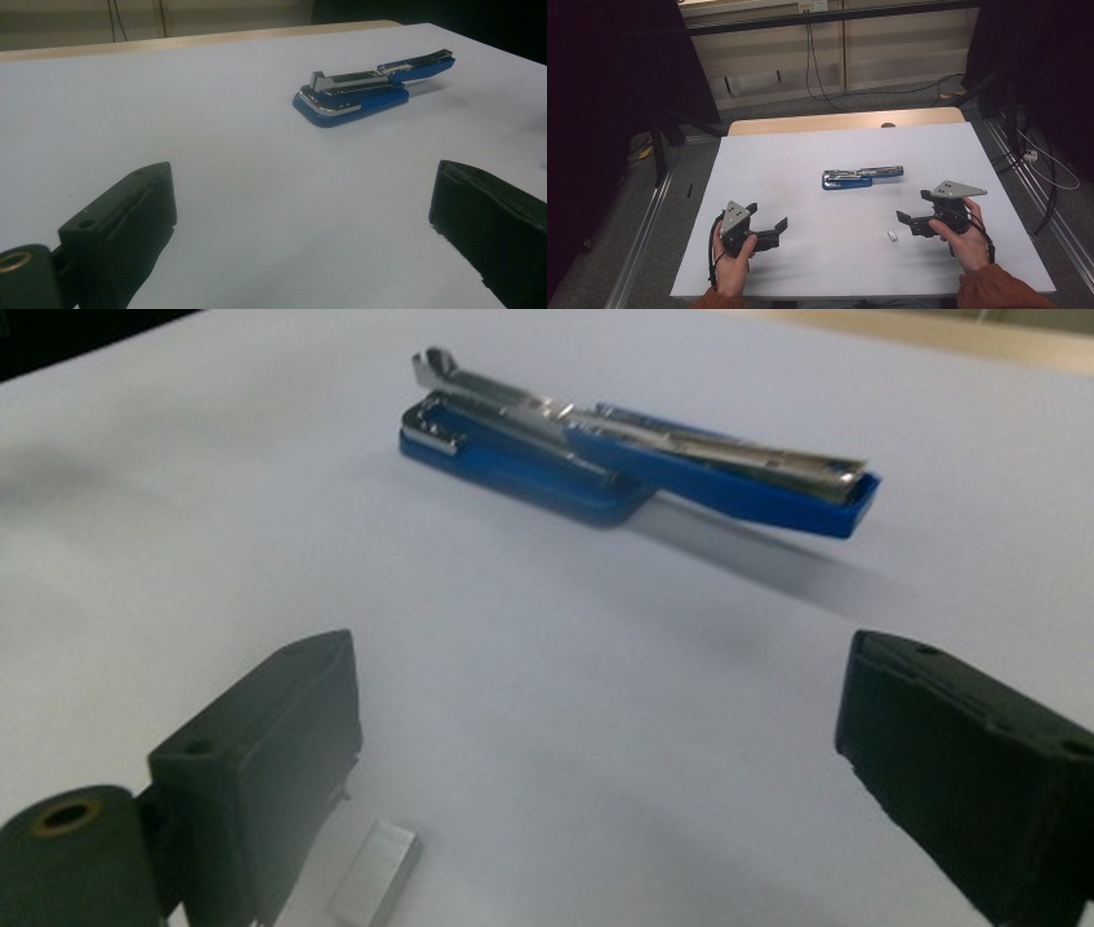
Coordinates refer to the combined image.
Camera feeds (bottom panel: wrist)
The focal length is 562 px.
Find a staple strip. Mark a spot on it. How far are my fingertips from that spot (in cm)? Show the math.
Where the fingertips would meet: at (590, 659), depth ≈ 11.2 cm
Staple strip: at (373, 871), depth ≈ 14.2 cm
Ahead = object depth - fingertip depth = 14.2 - 11.2 = 3.0 cm
Right of the fingertips ≈ -5.3 cm
Down from the fingertips ≈ 5.6 cm
Straight-line distance = √(ahead² + right² + down²) = √(3.0² + (-5.3)² + 5.6²) = 8.3 cm
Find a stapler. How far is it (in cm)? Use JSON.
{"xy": [621, 452], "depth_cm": 21.4}
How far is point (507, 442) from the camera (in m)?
0.249
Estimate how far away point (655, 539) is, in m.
0.221
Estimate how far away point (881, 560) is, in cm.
20.2
